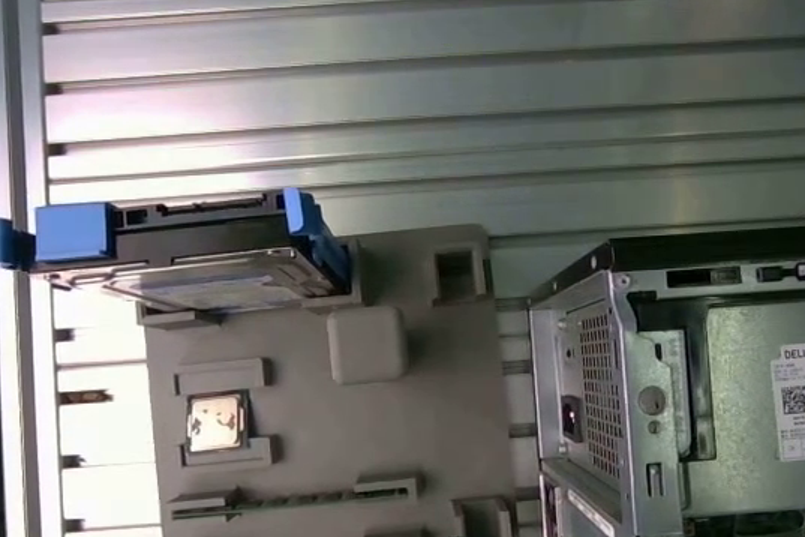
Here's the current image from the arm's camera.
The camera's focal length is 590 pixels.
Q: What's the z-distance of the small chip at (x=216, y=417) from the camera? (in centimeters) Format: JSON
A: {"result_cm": 35.6}
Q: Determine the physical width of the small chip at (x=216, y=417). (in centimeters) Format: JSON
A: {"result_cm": 3.3}
